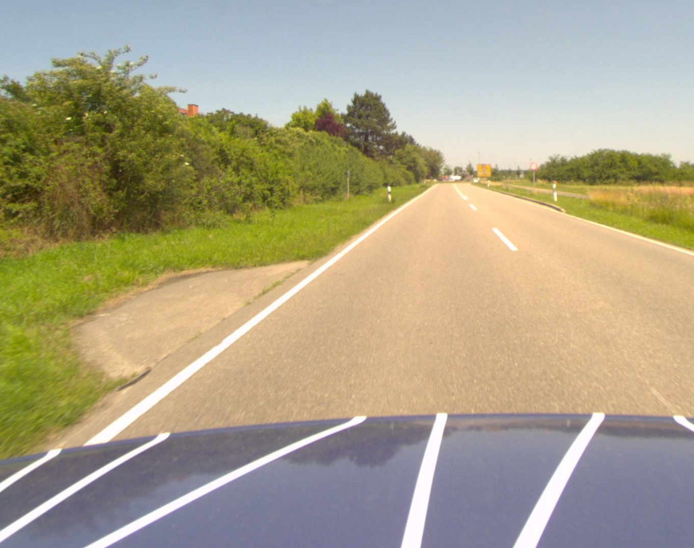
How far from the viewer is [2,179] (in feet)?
34.7

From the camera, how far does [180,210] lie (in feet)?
50.0

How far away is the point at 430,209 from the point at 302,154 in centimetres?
1312

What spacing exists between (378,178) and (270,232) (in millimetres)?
31044

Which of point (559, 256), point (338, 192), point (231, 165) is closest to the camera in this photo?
point (559, 256)

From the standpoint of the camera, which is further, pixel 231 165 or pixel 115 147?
pixel 231 165

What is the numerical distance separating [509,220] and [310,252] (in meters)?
8.84

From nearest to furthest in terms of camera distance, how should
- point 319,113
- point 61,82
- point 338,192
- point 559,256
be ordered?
1. point 559,256
2. point 61,82
3. point 338,192
4. point 319,113

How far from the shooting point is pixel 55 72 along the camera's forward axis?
44.4 ft

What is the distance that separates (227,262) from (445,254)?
438 cm

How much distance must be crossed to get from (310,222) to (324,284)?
10.1 m

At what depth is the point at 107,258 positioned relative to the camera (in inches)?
413

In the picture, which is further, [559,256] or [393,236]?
[393,236]

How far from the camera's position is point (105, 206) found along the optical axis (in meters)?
12.5

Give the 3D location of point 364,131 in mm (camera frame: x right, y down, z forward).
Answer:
(2369, -17860, 57452)

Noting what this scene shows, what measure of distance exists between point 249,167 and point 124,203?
318 inches

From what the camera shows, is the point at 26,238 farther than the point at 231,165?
No

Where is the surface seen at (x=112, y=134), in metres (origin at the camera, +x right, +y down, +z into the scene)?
(-5.73, -3.58, 12.67)

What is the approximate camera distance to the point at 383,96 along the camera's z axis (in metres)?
59.2

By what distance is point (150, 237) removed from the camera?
553 inches

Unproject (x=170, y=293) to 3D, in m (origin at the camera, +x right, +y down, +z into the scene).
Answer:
(-2.55, 0.22, 7.91)

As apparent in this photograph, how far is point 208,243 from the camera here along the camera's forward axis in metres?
12.6

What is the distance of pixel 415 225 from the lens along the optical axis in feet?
51.0
